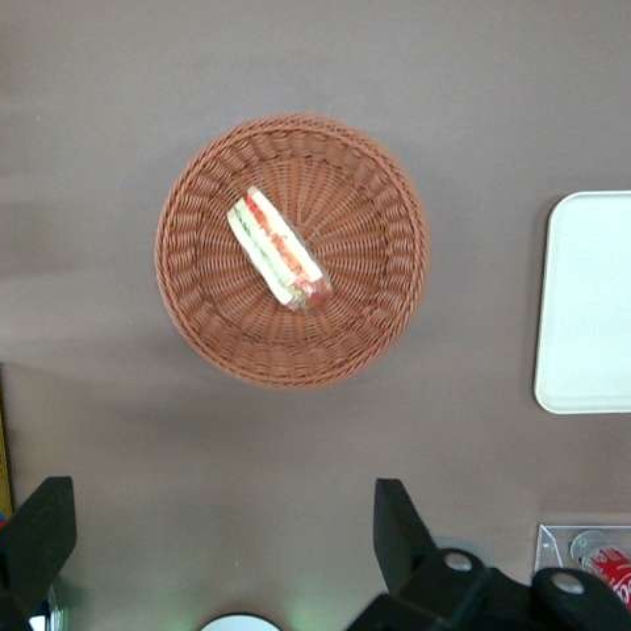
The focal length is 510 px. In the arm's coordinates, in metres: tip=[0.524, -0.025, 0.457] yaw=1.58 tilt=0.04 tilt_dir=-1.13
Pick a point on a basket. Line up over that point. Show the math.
Basket: at (197, 297)
Where the gripper would land: (267, 298)
Gap right in the image: about -0.080 m
Gap up in the image: about 0.003 m
Image right, in the arm's axes = (cos(yaw), sin(yaw)) = (cos(1.58), sin(1.58)) = (-0.009, 1.000)
Image up, in the arm's axes = (-sin(yaw), cos(yaw)) = (-1.000, -0.009)
Move = gap right * image right + gap up * image up = -0.080 * (-0.009, 1.000) + 0.003 * (-1.000, -0.009) = (-0.002, -0.080) m
Target = tip + move = (0.524, -0.025) + (-0.002, -0.080) = (0.522, -0.105) m
Distance to move = sqrt((-0.002)^2 + (-0.080)^2) = 0.080 m
Lined up before moving (within 0.02 m)? 0.080 >= 0.02, so no
